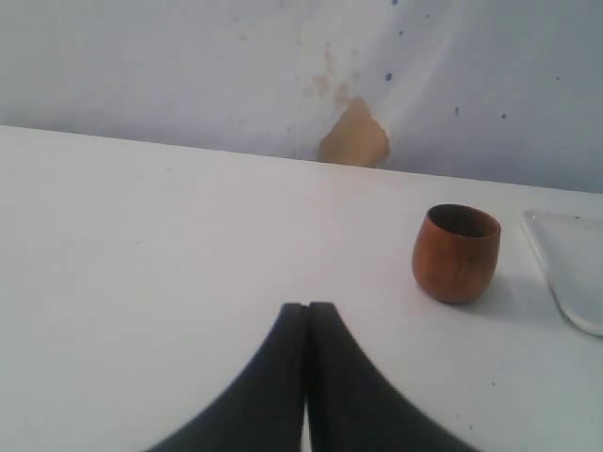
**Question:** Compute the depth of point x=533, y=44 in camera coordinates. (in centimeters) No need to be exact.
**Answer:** 64 centimeters

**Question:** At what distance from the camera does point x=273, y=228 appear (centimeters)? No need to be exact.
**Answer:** 54 centimeters

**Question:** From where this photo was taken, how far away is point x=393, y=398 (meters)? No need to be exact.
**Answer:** 0.08 meters

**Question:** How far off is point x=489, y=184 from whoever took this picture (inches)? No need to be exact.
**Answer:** 28 inches

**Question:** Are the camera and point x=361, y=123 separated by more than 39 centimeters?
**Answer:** yep

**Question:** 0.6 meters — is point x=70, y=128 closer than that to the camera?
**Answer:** nope

